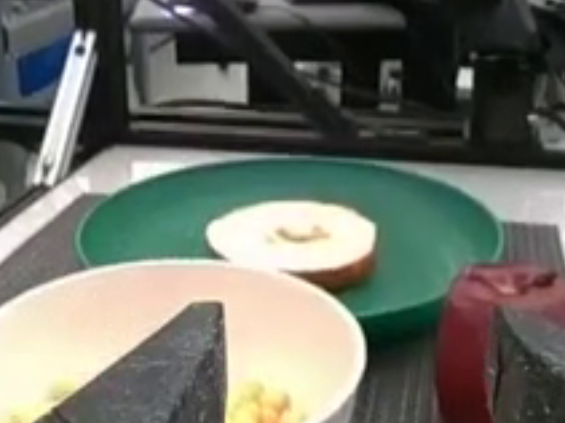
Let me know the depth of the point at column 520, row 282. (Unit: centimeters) 37.7
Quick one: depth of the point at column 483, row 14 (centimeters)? 56.9
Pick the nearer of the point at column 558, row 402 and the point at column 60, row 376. point at column 558, row 402
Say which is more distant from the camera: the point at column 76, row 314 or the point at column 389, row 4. point at column 389, row 4
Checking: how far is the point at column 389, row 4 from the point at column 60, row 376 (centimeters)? 101.7
